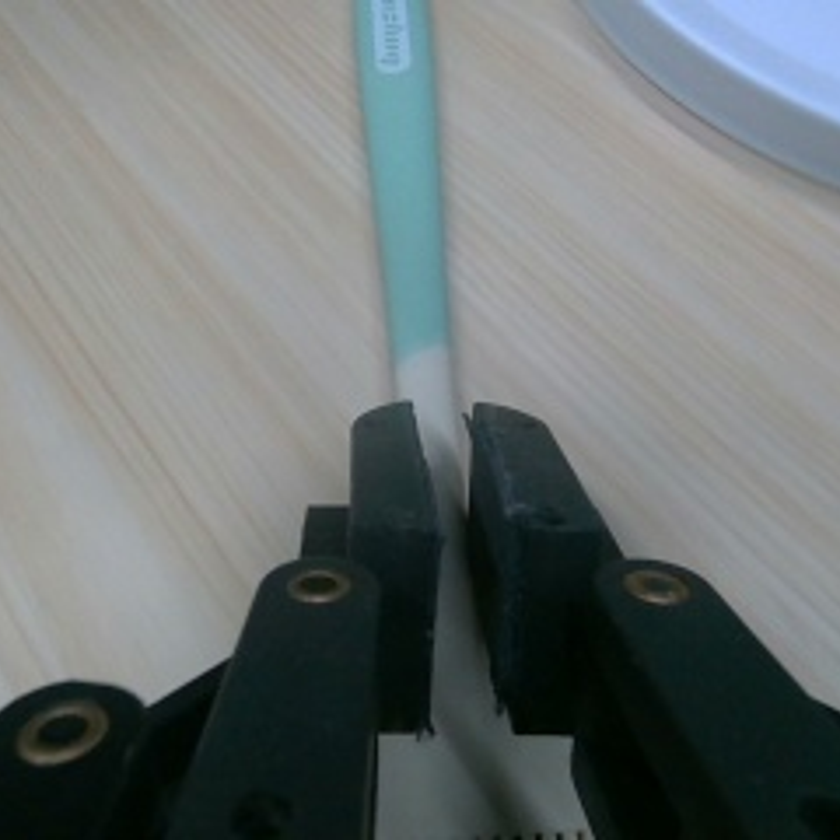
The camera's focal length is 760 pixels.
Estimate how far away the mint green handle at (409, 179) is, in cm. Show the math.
Actual span ≈ 1.2 cm
Opposite edges: (372, 182), (438, 177)
Span in pixels = sqrt((438 - 372)^2 + (182 - 177)^2) = 66 px
Distance = focal length * actual span / span in pixels = 760 * 1.2 / 66 = 13.8 cm
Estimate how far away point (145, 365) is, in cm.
13.1
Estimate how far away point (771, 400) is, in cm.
12.0
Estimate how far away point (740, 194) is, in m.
0.137
